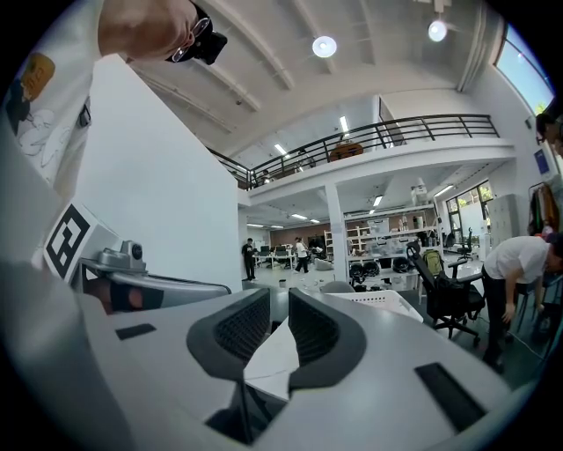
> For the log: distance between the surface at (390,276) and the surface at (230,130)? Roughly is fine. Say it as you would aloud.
Twenty-four feet.
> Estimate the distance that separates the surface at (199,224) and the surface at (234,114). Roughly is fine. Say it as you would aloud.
Eighteen feet.
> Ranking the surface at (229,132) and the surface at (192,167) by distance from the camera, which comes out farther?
The surface at (229,132).
